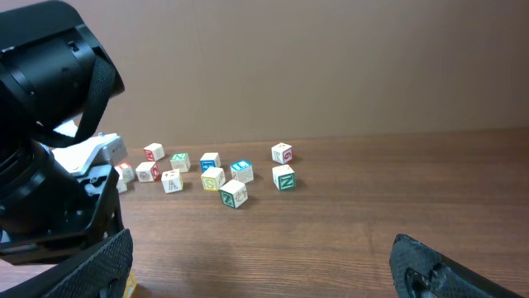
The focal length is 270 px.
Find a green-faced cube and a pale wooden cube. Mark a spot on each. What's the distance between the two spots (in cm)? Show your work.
Green-faced cube: pixel (241, 168), depth ≈ 47.4 cm
Pale wooden cube: pixel (213, 178), depth ≈ 46.2 cm
Difference across the image ≈ 5.0 cm
Depth difference = 47.4 - 46.2 = 1.2 cm
Straight-line distance = sqrt(difference across the image^2 + depth difference^2) = sqrt(5.0^2 + 1.2^2) = 5.1 cm
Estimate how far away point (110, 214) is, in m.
0.228
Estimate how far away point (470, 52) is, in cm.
51.4
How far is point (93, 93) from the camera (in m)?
0.182
